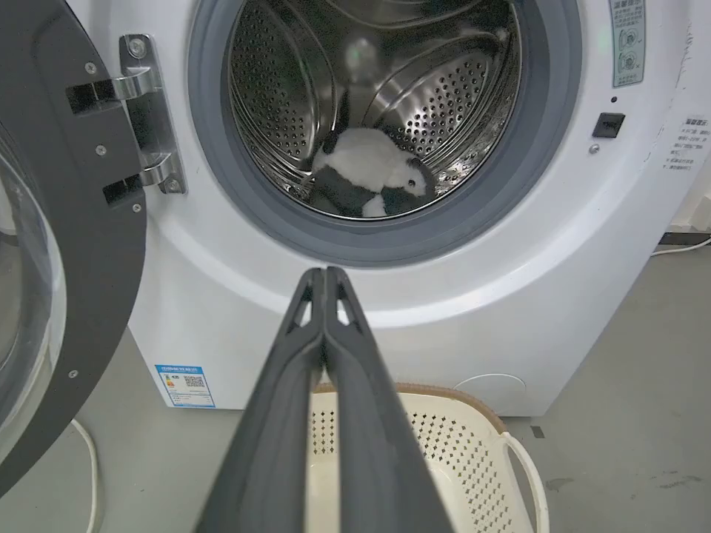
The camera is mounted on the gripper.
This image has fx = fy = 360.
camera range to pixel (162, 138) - 32.3cm.
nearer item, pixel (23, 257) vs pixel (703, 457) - Pixel (23, 257).
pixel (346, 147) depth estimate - 59.9cm.
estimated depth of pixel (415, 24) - 57.6cm.
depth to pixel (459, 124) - 66.3cm.
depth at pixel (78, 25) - 22.1cm.
